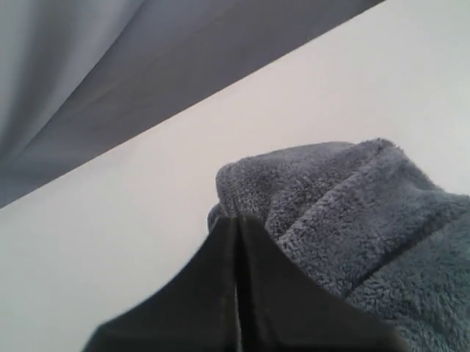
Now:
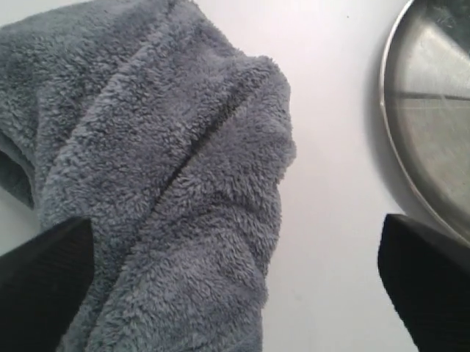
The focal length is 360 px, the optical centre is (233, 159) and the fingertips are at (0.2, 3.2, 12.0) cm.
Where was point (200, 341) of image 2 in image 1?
out of view
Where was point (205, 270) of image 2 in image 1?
out of view
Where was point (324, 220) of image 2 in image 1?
out of view
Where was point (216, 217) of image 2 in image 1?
[401, 325]
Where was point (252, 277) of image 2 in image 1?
out of view
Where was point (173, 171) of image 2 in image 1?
[365, 273]
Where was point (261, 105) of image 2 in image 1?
[458, 235]
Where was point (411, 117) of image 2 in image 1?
out of view
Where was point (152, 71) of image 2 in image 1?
[358, 192]
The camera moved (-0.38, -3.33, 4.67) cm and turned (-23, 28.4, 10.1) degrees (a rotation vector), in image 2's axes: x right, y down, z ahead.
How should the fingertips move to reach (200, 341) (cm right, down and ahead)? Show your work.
Same point in image 1: out of view, so can't triangulate
Depth ≈ 15.3 cm
Right of the camera = (x - centre x) * depth / focal length = (200 - 233) * 15.3 / 360 = -1.4 cm
Down from the camera = (y - centre y) * depth / focal length = (341 - 159) * 15.3 / 360 = 7.7 cm
Offset = (right, down, depth) - fingertips = (-1.4, 7.7, 15.3) - (0.2, 3.2, 12.0) = (-1.6, 4.5, 3.3) cm
If I closed now, would that point be between the fingertips? no
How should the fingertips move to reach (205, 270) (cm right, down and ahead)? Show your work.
Same point in image 1: out of view, so can't triangulate
Depth ≈ 16.3 cm
Right of the camera = (x - centre x) * depth / focal length = (205 - 233) * 16.3 / 360 = -1.3 cm
Down from the camera = (y - centre y) * depth / focal length = (270 - 159) * 16.3 / 360 = 5.0 cm
Offset = (right, down, depth) - fingertips = (-1.3, 5.0, 16.3) - (0.2, 3.2, 12.0) = (-1.5, 1.8, 4.3) cm
If I closed now, would that point be between the fingertips? no
